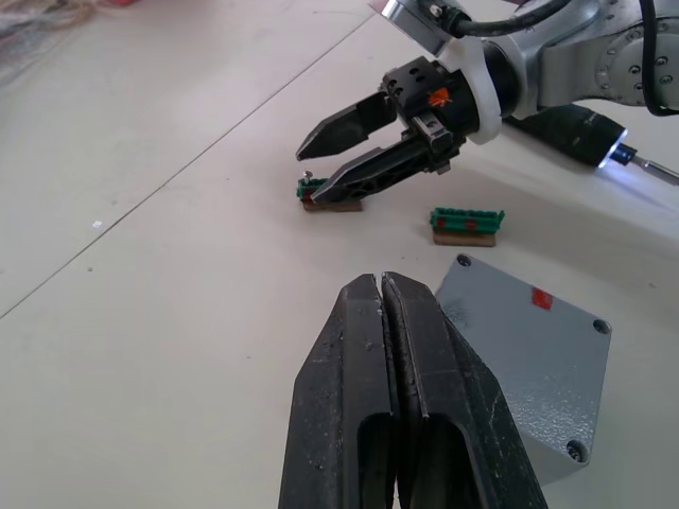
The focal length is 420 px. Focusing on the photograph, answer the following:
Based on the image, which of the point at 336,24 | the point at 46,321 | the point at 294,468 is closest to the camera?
the point at 294,468

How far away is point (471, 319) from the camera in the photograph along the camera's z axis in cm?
18.2

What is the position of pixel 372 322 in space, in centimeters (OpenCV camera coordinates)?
(0.5, 1.2, 7.3)

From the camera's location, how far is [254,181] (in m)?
0.302

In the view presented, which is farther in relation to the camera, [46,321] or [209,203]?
[209,203]

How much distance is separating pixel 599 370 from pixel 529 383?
33 millimetres

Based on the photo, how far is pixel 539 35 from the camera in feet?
0.778

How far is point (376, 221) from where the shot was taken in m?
0.288

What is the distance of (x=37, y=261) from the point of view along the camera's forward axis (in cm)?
24.3

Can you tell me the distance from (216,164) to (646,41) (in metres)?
0.274

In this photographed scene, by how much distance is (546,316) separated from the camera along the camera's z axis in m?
0.187

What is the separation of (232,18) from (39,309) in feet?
1.254

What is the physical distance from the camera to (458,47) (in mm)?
237

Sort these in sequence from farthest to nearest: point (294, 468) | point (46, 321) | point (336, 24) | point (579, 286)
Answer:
point (336, 24)
point (579, 286)
point (46, 321)
point (294, 468)

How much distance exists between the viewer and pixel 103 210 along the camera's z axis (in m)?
0.272

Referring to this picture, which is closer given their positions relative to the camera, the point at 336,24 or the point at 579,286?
the point at 579,286

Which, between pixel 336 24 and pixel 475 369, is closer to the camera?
pixel 475 369

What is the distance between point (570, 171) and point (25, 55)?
490mm

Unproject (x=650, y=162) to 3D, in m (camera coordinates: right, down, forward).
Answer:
(0.249, -0.073, 0.334)

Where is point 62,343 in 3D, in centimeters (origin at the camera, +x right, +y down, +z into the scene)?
(-14.5, 4.7, 21.3)

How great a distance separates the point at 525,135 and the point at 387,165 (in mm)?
193

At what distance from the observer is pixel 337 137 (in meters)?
0.290

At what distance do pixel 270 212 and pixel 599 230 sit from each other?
242 millimetres
